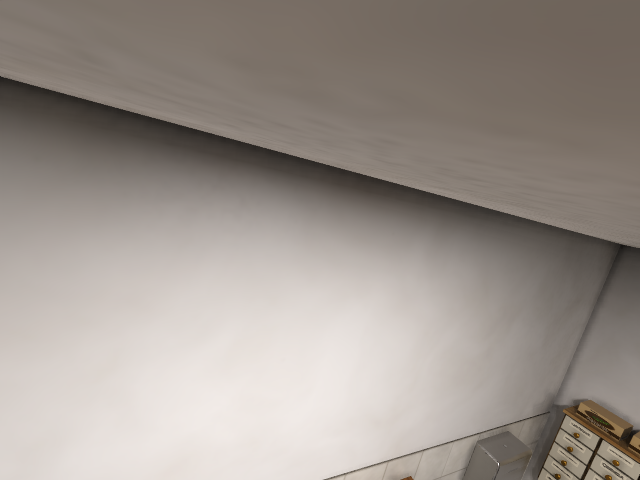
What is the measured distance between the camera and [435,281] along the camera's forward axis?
1085mm

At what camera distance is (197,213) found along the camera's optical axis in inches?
26.56

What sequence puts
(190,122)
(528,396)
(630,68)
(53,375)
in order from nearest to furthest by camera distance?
(630,68) → (190,122) → (53,375) → (528,396)

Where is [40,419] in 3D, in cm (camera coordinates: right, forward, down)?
(-57.5, 64.8, 36.9)

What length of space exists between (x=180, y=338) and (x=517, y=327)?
4.637 ft

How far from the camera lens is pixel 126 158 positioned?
0.591 meters

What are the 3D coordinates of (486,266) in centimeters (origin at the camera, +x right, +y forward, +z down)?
(63.1, 119.3, 10.1)

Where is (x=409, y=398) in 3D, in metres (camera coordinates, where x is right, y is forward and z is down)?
(0.343, 1.204, 0.607)

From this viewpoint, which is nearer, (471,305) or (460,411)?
(471,305)

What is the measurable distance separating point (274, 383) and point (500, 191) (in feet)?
2.525

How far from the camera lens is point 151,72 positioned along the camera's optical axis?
188 millimetres

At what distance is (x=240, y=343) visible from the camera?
80.9 cm

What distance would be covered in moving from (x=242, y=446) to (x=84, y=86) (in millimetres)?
945

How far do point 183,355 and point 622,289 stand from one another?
211.8 centimetres

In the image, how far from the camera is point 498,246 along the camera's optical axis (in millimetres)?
1192

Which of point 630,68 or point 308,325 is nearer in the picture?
point 630,68

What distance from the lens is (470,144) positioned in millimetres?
175

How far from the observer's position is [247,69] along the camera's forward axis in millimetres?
135

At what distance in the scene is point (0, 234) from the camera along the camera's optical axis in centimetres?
54.0

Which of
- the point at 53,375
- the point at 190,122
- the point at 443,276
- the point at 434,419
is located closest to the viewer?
the point at 190,122

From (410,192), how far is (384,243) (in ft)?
0.550

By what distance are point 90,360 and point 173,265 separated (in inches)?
10.13

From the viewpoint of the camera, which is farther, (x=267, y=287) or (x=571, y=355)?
(x=571, y=355)
